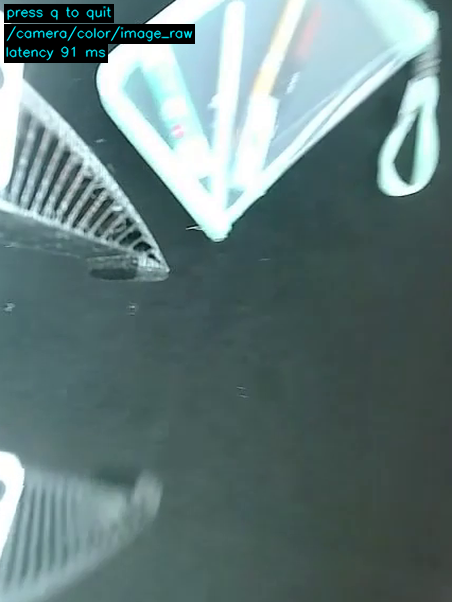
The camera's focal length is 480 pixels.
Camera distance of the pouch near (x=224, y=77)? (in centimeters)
Roughly 33.9 cm.

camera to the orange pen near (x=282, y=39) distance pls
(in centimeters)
35.1 cm or so.

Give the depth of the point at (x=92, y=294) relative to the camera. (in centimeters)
Somewhere near 31.4 cm.

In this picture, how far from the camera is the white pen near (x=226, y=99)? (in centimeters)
33.9 cm, roughly.

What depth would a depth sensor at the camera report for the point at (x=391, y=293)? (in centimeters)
Around 37.9 cm.

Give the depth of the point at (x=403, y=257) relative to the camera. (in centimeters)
About 38.2 cm.

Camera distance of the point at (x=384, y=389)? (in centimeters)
It's 37.8 cm away.

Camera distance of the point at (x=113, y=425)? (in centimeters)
The camera is 32.0 cm from the point at (x=113, y=425).

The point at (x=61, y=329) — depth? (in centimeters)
Estimated at 30.9 cm.

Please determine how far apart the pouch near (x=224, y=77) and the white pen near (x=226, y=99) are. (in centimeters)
Roughly 1.4 cm in a straight line.

